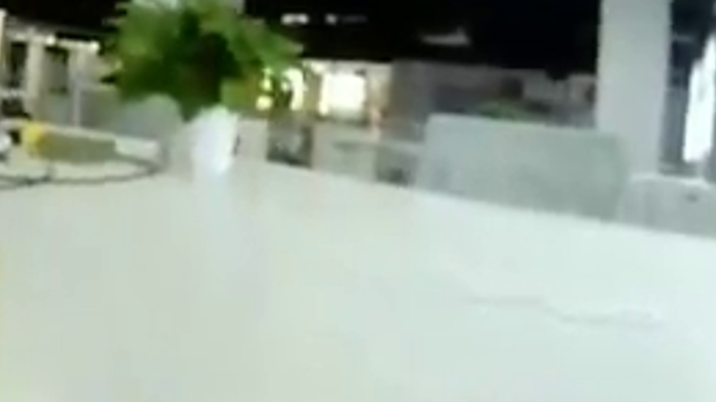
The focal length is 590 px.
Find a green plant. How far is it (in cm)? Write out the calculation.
Pixel: (196, 53)
Edges: (110, 27), (272, 81)
Size in the image = sqrt((272 - 110)**2 + (81 - 27)**2) = 171 px
True size ~ 29.0 cm
Depth = focal length * true size / size in the image = 590 * 29.0 / 171 = 100.1 cm
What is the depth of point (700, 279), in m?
0.516
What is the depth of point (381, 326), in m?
0.356
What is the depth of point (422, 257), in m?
0.558
